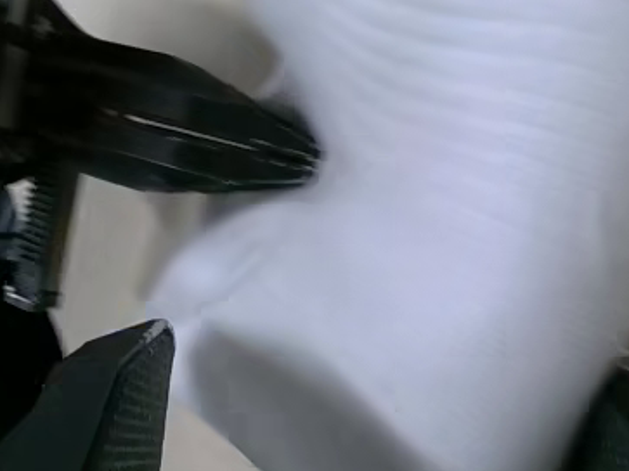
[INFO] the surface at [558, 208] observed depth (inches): 2.9
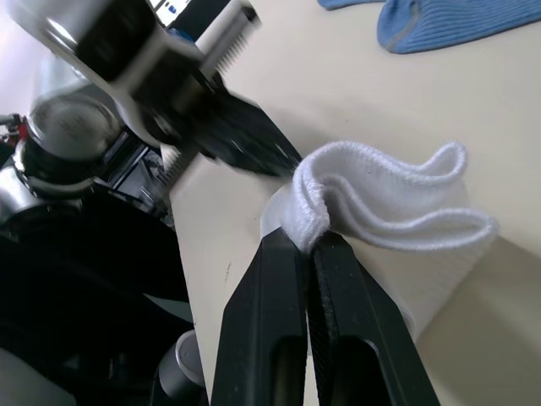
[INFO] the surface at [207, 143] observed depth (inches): 6.6
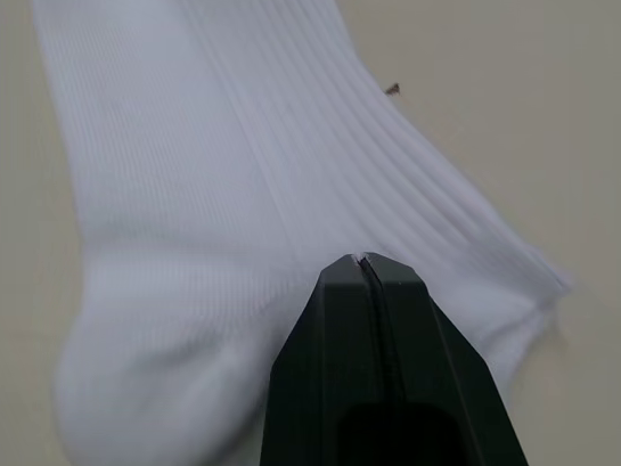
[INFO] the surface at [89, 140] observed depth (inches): 4.2
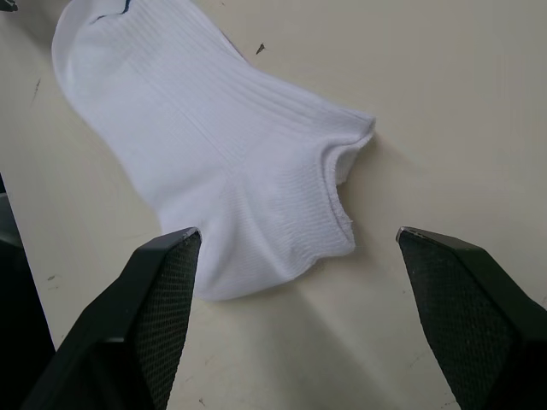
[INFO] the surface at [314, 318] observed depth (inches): 5.0
